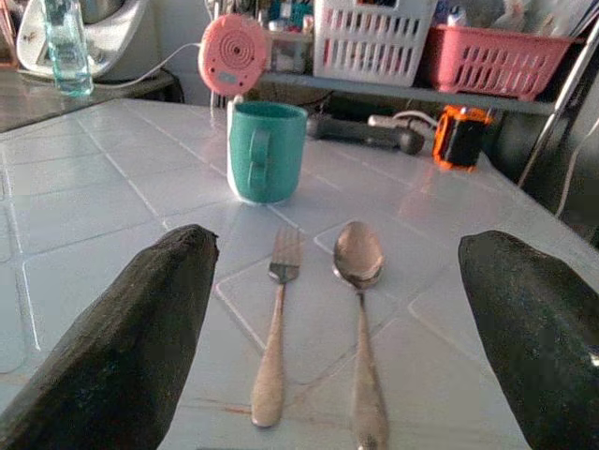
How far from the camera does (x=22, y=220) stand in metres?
0.324

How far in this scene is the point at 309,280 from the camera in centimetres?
29.3

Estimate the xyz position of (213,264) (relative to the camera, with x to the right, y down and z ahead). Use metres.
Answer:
(-0.024, 0.013, 0.105)

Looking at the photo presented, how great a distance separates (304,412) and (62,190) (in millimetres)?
335

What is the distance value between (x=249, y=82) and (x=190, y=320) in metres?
0.747

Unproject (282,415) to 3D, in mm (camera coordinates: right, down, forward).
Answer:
(-8, 100, 191)

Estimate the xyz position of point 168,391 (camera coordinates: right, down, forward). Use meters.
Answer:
(-0.025, 0.033, 0.072)

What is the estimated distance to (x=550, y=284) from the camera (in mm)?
70

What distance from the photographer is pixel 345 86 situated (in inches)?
31.16

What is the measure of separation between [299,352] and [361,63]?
68.3 cm

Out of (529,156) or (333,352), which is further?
(529,156)

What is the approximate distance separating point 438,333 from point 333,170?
0.311 m

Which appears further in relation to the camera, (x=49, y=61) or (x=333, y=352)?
(x=49, y=61)

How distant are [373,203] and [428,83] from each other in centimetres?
50.9

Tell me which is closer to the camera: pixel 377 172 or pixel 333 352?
pixel 333 352

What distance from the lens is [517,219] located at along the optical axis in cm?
45.0

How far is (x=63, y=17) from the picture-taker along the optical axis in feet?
2.359

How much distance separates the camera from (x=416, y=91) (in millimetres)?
783

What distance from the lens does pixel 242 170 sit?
37.6 cm

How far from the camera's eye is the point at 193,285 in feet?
0.282

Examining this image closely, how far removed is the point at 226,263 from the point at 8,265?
153 millimetres

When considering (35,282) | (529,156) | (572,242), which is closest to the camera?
(35,282)

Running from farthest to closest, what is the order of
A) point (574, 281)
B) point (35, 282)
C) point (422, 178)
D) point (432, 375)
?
1. point (422, 178)
2. point (35, 282)
3. point (432, 375)
4. point (574, 281)
